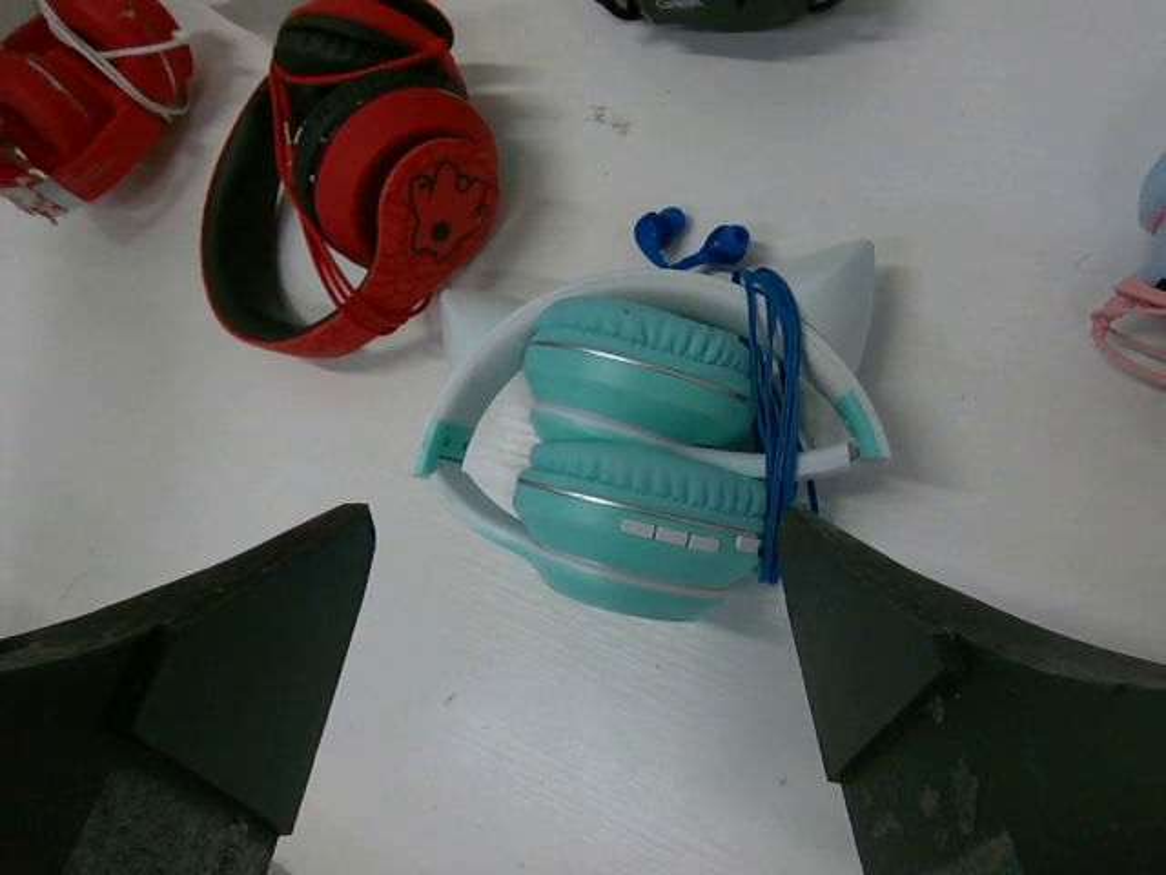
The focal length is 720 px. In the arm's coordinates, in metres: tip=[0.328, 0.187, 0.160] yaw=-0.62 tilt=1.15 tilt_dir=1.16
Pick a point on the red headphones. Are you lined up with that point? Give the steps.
Red headphones: at (361, 123)
Spot straight below the gripper: (688, 548)
Gap right in the image ≈ -0.121 m
Gap up in the image ≈ 0.168 m
Image right, in the arm's axes = (cos(yaw), sin(yaw)) = (cos(-0.62), sin(-0.62)) = (0.814, -0.581)
Image up, in the arm's axes = (-sin(yaw), cos(yaw)) = (0.581, 0.814)
Move = gap right * image right + gap up * image up = -0.121 * (0.814, -0.581) + 0.168 * (0.581, 0.814) = (-0.001, 0.207) m
Target = tip + move = (0.328, 0.187) + (-0.001, 0.207) = (0.327, 0.394) m
Distance to move = sqrt((-0.001)^2 + 0.207^2) = 0.207 m
Lined up (within 0.02 m)? 0.207 >= 0.02, so no
